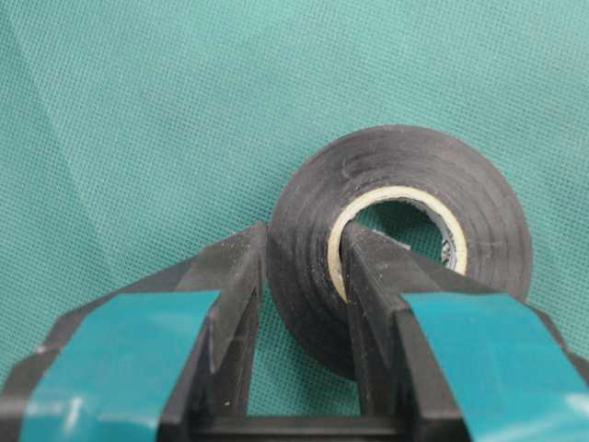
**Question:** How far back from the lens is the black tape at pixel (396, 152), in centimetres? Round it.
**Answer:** Somewhere near 15 cm.

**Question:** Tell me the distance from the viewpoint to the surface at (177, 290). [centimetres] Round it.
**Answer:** Around 10 cm.

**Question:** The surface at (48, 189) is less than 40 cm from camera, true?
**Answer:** yes

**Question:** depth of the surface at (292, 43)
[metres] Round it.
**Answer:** 0.17 m or so.

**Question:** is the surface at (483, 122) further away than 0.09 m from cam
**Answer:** yes

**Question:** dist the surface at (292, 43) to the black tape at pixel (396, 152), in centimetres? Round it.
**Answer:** Straight line: 5 cm.

